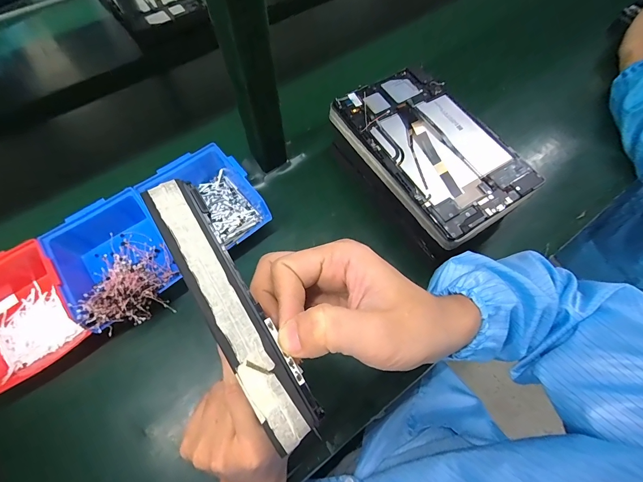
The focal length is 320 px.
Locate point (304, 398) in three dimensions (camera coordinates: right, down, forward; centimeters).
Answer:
(-0.9, 7.9, 15.8)

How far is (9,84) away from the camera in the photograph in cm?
101.2

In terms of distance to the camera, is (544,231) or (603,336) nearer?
(603,336)

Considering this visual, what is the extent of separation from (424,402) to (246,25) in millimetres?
533

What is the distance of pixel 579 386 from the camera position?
0.251 metres

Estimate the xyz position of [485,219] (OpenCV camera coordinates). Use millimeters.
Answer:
(183, -24, 354)

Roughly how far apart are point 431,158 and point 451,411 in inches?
14.76

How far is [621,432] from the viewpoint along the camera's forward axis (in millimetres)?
220

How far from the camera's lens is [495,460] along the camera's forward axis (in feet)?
0.866

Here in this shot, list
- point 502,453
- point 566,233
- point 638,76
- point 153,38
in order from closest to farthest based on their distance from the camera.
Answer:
point 502,453 < point 566,233 < point 638,76 < point 153,38

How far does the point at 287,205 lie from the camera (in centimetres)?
47.7

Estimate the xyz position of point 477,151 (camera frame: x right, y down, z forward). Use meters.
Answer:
(0.193, -0.110, 0.393)

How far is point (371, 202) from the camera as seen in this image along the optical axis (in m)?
0.458

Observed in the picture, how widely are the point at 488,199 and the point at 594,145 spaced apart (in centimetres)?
33.6

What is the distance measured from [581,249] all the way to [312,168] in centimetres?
72.1

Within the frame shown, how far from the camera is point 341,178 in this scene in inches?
19.03

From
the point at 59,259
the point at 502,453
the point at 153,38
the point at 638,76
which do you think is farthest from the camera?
the point at 153,38

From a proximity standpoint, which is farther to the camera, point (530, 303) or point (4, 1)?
point (4, 1)

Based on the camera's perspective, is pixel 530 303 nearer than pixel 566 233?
Yes

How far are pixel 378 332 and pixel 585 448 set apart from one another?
194 mm

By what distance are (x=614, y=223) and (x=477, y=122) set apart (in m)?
0.481

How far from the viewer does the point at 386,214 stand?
17.58 inches

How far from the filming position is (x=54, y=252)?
1.239ft
